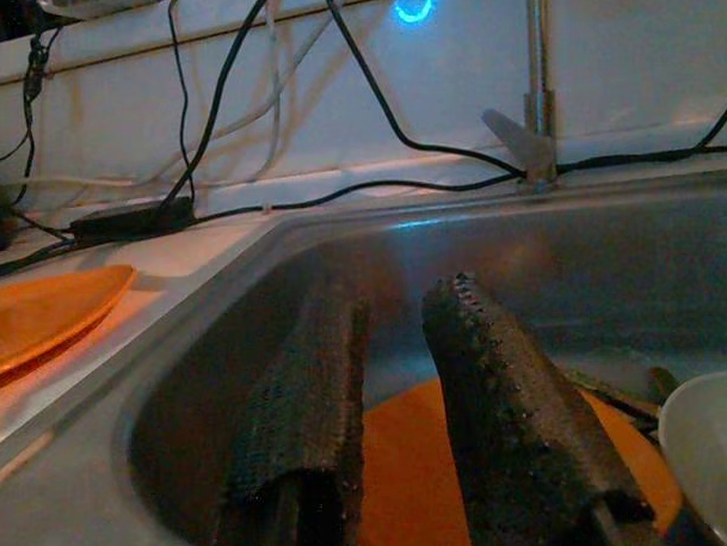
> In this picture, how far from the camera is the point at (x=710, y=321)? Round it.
40 cm.
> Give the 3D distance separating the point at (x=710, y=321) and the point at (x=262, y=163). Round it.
47 cm.
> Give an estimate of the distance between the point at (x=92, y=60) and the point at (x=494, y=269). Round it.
50 cm.
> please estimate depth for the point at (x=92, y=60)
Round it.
53 cm.
